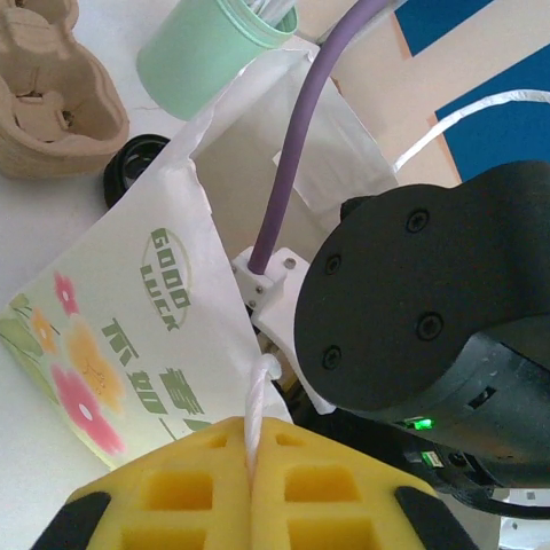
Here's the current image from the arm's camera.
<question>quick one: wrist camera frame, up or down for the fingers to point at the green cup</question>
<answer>up</answer>
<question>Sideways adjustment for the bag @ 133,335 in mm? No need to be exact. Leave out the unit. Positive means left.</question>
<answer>+49</answer>
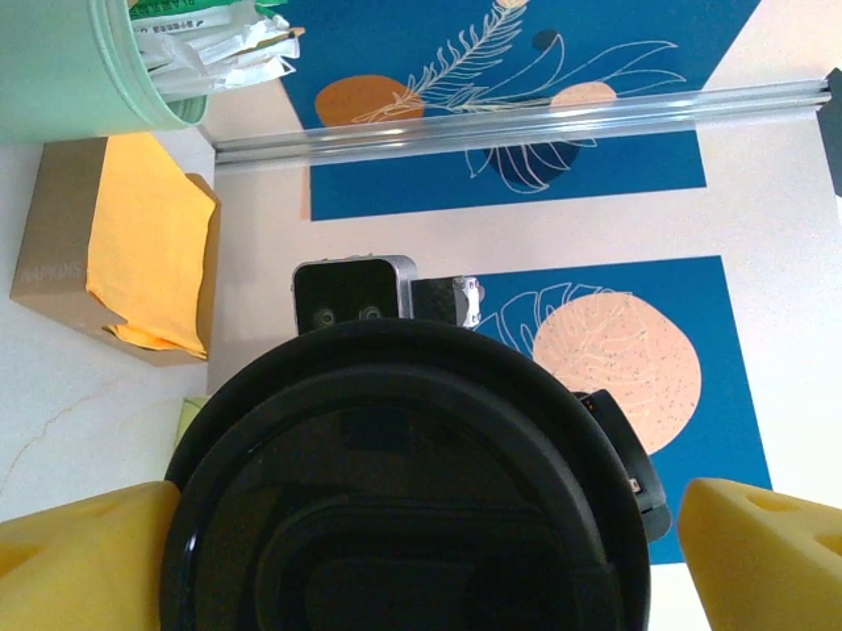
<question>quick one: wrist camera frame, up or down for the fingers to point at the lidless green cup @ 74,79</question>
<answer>up</answer>
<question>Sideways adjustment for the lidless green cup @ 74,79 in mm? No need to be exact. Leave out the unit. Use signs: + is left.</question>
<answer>+213</answer>
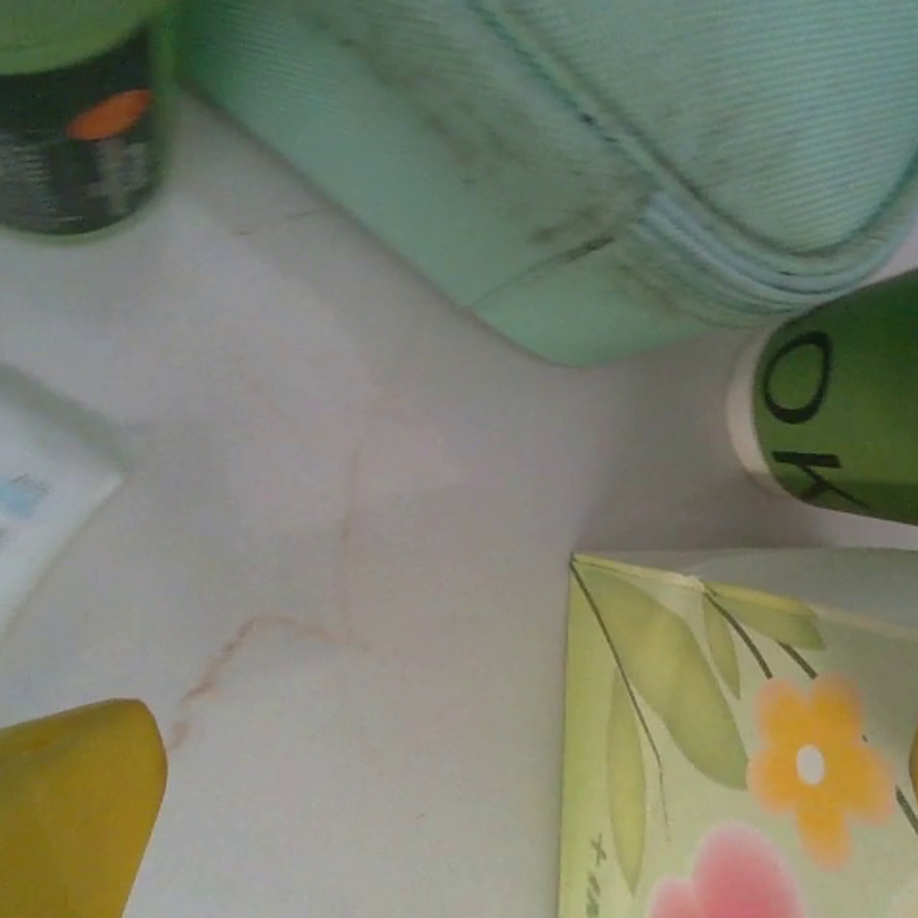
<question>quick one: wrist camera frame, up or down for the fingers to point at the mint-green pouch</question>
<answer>up</answer>
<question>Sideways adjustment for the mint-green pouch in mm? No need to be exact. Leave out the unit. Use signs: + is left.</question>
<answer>-15</answer>
